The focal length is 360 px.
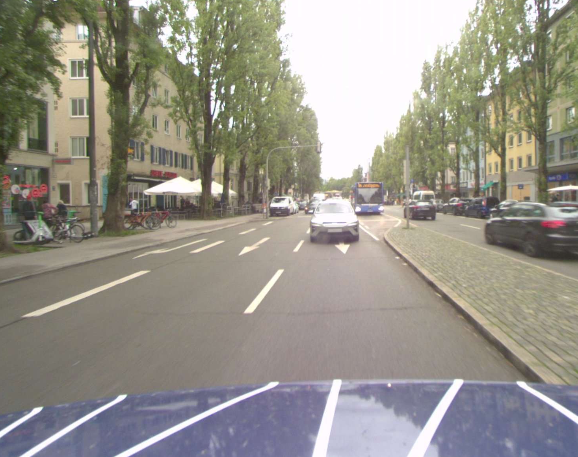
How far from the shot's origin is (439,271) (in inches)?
281

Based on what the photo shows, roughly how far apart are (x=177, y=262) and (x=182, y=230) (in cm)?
1063

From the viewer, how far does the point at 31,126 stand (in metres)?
13.5

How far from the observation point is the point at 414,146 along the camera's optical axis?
2877 inches

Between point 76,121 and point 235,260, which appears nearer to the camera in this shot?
point 235,260

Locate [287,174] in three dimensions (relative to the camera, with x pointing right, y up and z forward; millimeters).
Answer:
(214, 9327, 61802)

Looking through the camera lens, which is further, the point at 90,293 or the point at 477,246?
the point at 477,246

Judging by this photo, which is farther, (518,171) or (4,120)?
(518,171)

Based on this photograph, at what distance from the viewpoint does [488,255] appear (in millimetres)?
8782

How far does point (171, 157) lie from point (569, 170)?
38.6 metres

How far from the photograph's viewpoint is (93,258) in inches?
473

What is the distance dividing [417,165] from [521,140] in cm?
2054

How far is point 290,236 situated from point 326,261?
6.95m

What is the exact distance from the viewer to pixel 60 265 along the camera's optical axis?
35.7 feet

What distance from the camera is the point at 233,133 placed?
28.4 meters

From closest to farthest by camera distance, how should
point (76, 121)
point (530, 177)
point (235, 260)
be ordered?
1. point (235, 260)
2. point (76, 121)
3. point (530, 177)

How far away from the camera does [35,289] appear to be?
830 cm

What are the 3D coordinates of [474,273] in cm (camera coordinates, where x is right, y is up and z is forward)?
(375, -90, 683)

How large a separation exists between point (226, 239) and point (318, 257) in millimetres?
6727

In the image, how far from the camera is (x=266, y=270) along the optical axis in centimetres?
873

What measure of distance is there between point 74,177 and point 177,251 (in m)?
21.8

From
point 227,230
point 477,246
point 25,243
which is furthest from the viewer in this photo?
point 227,230

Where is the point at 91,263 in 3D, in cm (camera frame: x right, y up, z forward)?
(-539, -93, 1103)
